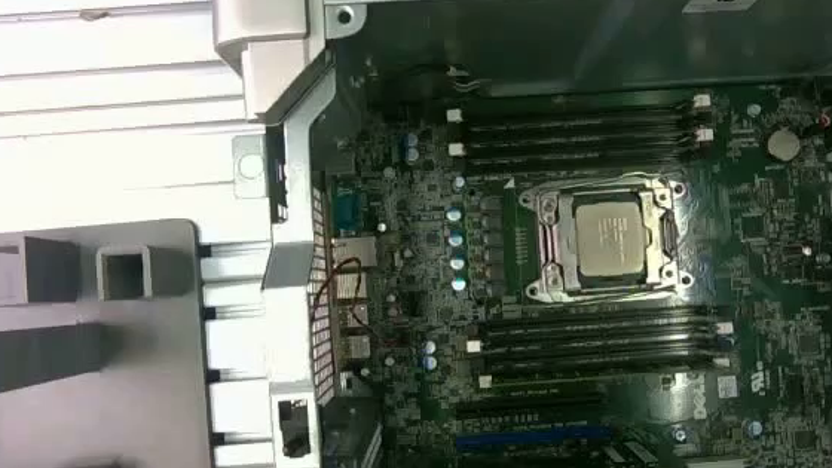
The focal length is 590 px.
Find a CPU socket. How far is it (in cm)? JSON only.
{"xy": [606, 231], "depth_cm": 35.2}
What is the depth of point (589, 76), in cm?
33.8
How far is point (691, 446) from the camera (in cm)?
35.6
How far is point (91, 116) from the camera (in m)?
0.375
